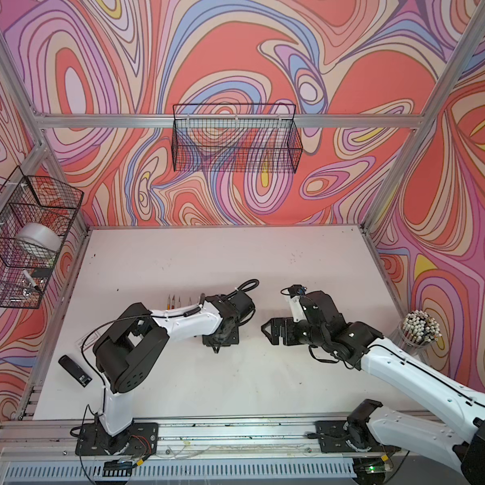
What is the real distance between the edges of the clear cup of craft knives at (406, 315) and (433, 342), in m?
0.08
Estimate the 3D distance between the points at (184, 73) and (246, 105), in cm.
20.6
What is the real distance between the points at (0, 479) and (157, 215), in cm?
91.1
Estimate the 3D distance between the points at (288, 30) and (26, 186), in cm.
82.4
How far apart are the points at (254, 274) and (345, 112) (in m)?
0.60
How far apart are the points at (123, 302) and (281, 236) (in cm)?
81.3
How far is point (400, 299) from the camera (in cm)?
106.7
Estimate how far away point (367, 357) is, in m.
0.54
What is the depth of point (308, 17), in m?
0.75
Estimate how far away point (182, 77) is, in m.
0.85
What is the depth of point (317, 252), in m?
1.14
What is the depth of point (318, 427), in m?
0.76
